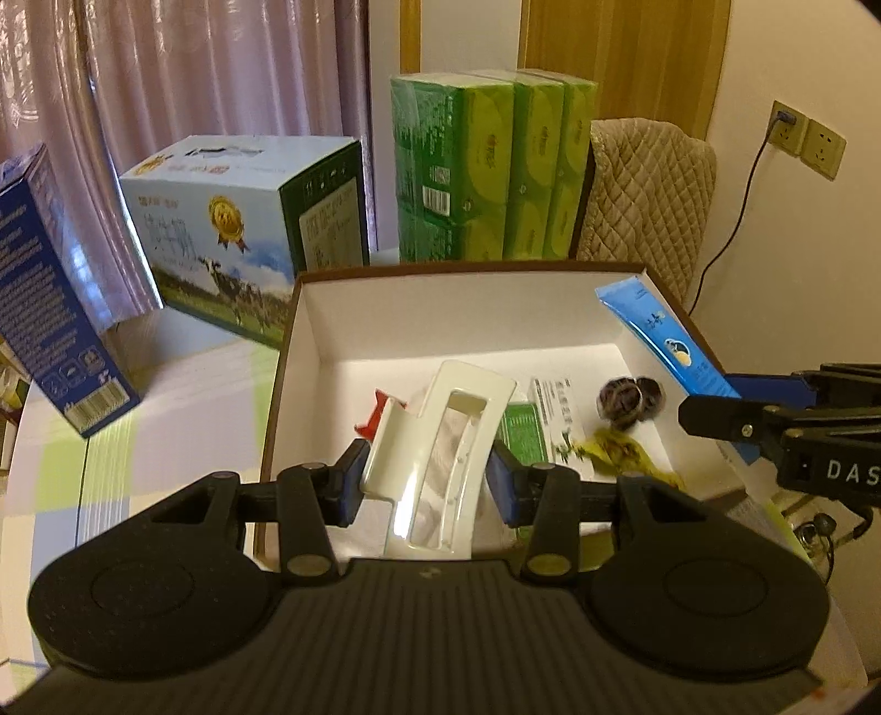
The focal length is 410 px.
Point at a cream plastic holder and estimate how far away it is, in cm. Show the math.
Position in the image: (478, 393)
Edge pixels: (372, 445), (483, 474)
Apparent size = sqrt((483 - 372)**2 + (474 - 445)**2) = 115 px
True size ~ 4.0 cm
Distance from the camera = focal length * true size / apparent size = 410 * 4.0 / 115 = 14.3 cm
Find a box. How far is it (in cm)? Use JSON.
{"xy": [230, 216], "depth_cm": 32.1}
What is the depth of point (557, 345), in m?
0.44
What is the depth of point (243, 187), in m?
0.29
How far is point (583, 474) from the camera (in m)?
0.31
